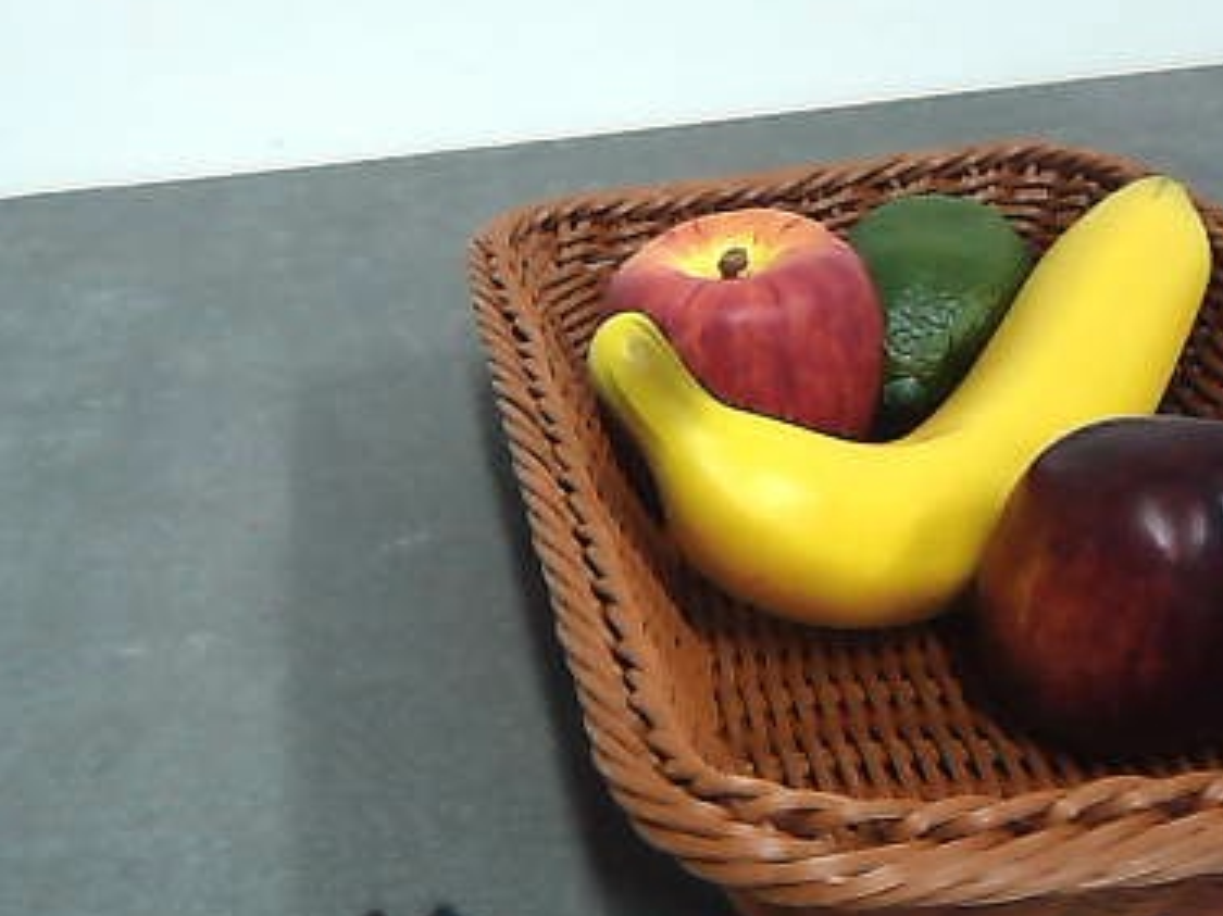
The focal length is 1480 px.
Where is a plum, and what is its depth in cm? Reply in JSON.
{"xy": [1156, 581], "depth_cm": 26.1}
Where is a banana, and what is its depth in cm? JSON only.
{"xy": [911, 451], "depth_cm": 31.3}
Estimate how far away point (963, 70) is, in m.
0.706
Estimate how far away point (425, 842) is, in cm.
30.3
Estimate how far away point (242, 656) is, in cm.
36.5
